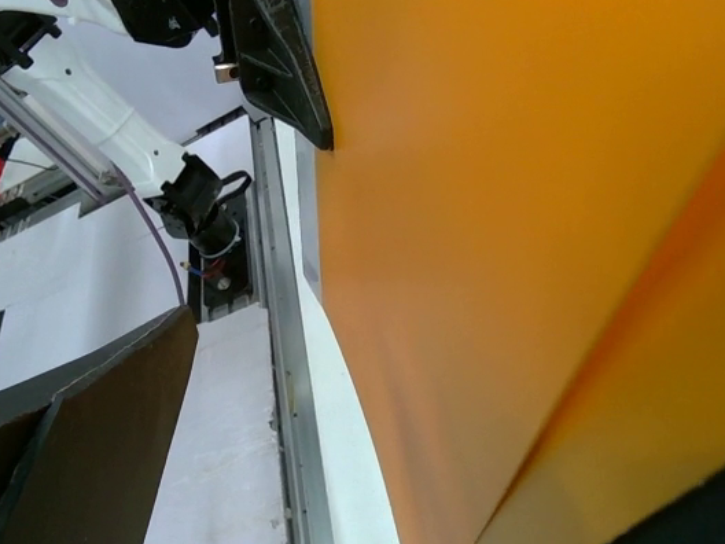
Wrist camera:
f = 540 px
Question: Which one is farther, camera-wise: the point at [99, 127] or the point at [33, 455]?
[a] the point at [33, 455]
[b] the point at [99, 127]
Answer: [b] the point at [99, 127]

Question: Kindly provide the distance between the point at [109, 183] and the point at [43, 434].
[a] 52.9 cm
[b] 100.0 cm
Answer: [b] 100.0 cm

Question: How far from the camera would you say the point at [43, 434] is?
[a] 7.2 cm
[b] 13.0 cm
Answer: [a] 7.2 cm

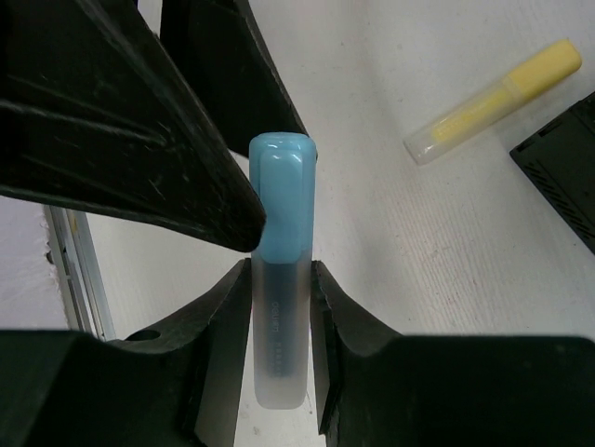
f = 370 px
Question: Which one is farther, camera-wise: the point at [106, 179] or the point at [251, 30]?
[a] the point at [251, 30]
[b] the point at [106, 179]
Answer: [a] the point at [251, 30]

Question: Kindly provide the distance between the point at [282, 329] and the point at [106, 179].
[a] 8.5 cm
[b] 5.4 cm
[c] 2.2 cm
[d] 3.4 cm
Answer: [a] 8.5 cm

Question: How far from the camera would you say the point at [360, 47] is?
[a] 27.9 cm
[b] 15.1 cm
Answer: [a] 27.9 cm

